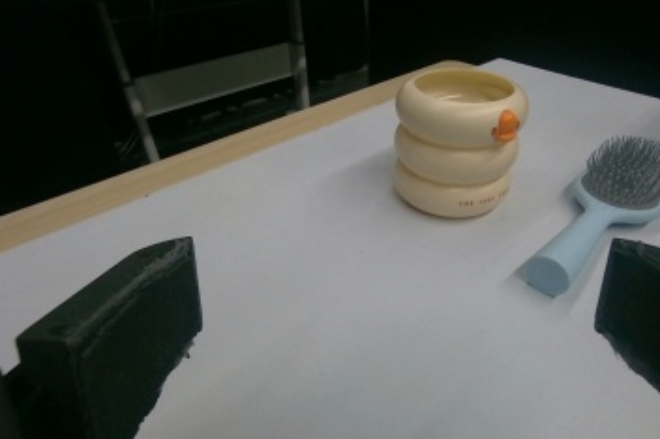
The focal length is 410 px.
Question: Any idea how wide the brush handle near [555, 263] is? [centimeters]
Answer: 2.5

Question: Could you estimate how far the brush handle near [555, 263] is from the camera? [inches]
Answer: 10.4

